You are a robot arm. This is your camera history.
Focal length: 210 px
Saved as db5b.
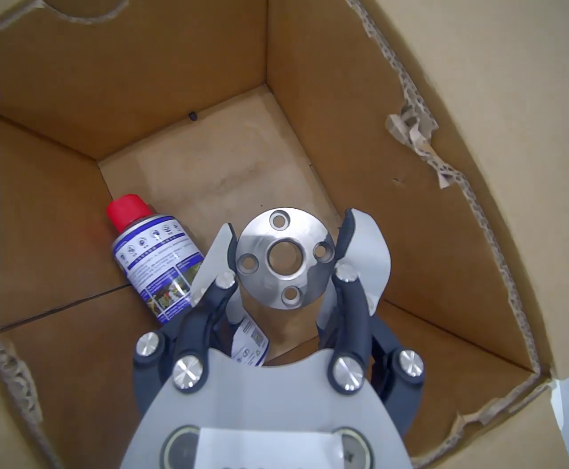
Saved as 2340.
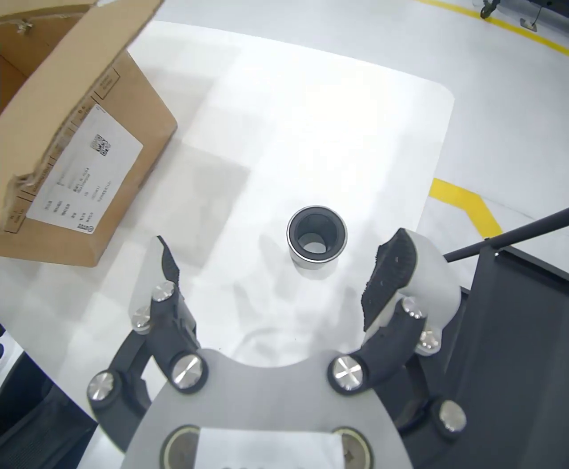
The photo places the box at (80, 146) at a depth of 20 centimetres.
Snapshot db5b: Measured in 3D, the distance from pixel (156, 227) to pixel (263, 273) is 11 centimetres.
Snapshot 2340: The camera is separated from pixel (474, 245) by 46 centimetres.
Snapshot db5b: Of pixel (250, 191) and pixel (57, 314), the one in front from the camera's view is pixel (57, 314).
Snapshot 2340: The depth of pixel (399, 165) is 26 centimetres.
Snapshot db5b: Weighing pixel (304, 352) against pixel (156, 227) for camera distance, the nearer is pixel (156, 227).
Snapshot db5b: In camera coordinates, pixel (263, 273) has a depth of 13 centimetres.
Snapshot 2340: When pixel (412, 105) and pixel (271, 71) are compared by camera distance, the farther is pixel (271, 71).
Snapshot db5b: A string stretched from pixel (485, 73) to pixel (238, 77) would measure 21 centimetres.
